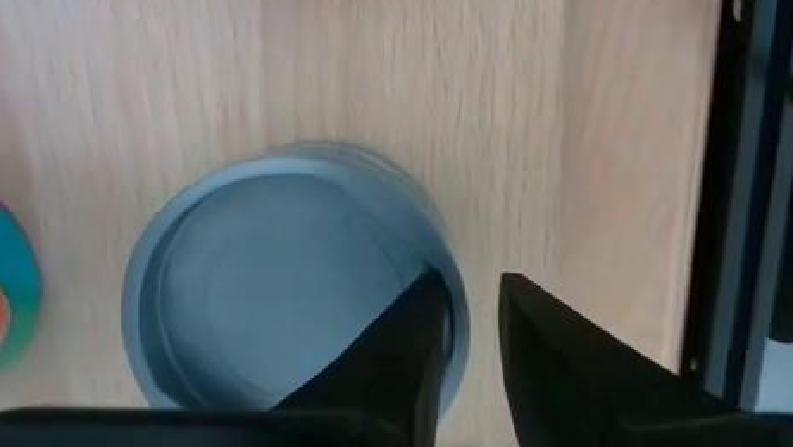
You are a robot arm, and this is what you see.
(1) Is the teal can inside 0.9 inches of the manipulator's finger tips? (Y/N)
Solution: N
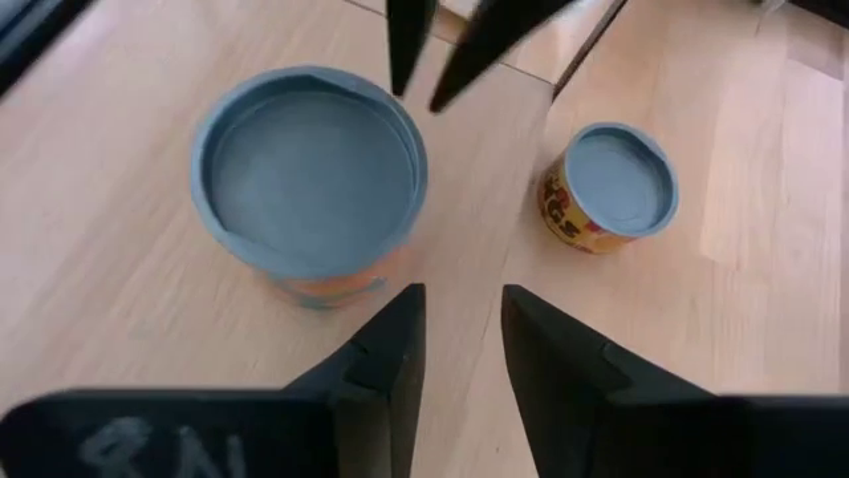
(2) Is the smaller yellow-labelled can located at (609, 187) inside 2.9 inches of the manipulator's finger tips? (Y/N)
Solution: N
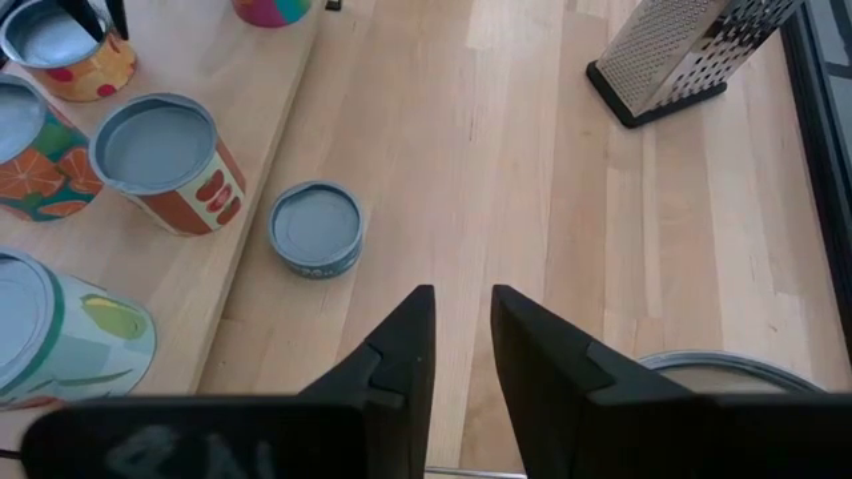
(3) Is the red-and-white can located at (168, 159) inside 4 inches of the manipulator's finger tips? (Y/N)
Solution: N
